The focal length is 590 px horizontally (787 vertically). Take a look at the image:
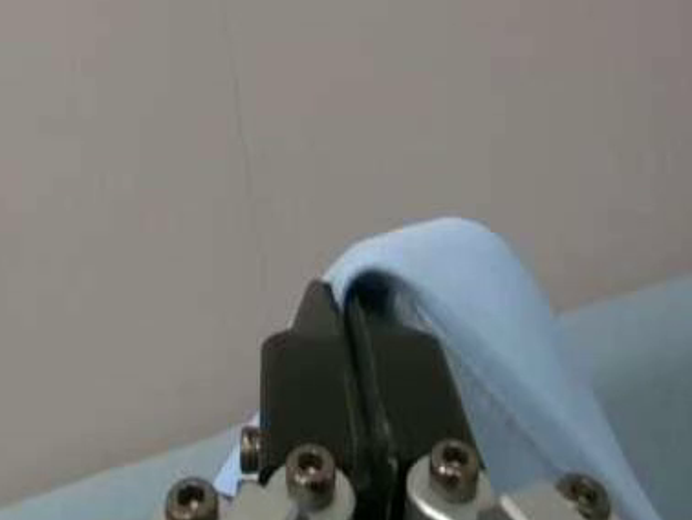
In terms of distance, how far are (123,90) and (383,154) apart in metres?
0.30

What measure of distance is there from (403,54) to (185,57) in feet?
0.81

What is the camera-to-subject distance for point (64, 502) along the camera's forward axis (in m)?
0.54

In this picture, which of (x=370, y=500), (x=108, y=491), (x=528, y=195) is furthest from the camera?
(x=528, y=195)

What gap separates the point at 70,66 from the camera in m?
0.60

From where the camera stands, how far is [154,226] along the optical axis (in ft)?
2.11

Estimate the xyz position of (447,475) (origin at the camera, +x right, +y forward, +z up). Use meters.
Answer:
(0.016, 0.095, -0.026)

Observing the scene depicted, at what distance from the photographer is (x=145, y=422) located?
0.66 m

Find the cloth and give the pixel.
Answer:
[478,293]

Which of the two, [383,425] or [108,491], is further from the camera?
[108,491]

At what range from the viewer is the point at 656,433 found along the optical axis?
663mm

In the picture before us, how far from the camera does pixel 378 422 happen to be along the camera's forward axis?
0.11 m

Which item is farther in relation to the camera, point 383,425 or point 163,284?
point 163,284

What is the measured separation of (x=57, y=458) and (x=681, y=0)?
860 mm

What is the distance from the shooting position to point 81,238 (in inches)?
24.49

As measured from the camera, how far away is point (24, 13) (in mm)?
582

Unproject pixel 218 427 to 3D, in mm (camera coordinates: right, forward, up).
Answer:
(-152, 688, -150)

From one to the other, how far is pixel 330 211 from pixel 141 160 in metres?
0.22
